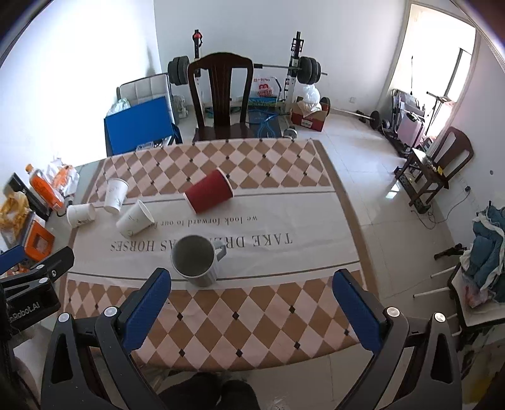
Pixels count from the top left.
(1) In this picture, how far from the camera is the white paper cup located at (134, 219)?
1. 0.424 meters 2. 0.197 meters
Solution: 1.
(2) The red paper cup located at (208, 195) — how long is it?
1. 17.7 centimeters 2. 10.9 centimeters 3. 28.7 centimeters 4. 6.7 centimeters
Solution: 2.
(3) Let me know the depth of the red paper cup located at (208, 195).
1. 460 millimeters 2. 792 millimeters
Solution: 1.
